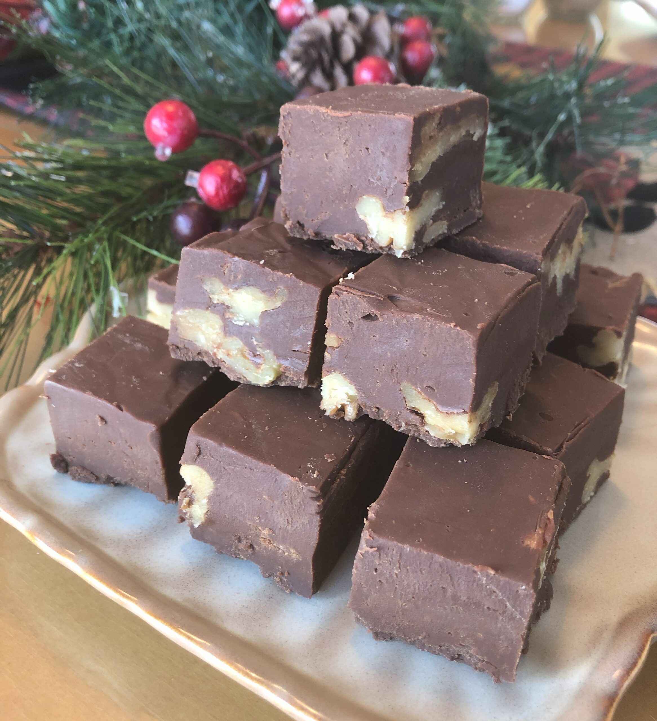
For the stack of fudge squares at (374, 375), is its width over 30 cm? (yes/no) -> no
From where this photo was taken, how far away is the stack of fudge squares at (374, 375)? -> approx. 19.8 cm
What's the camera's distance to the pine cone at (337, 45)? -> approx. 29.4 cm
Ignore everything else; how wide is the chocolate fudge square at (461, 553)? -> approx. 3.6 cm
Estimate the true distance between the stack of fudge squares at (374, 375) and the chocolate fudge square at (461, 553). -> approx. 3.9 cm
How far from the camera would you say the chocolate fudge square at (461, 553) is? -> approx. 17.9 cm
